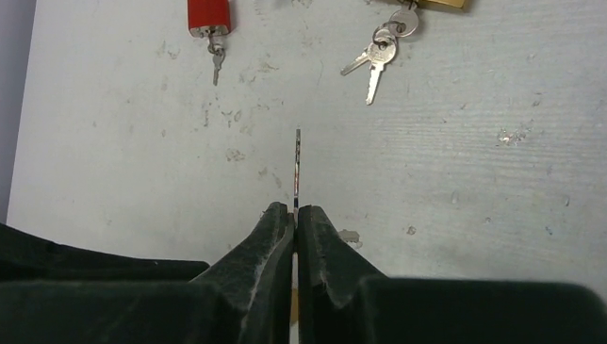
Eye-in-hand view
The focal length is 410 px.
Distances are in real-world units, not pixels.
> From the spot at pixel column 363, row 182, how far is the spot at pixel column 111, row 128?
~31.9 centimeters
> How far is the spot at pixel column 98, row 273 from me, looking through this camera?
~19.8 centimeters
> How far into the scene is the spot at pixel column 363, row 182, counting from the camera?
~26.5 centimeters
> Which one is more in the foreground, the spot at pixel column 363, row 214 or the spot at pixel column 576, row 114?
the spot at pixel column 576, row 114
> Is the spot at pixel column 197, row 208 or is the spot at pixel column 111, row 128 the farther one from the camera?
the spot at pixel column 111, row 128
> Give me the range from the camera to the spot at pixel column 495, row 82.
~22.1 centimeters
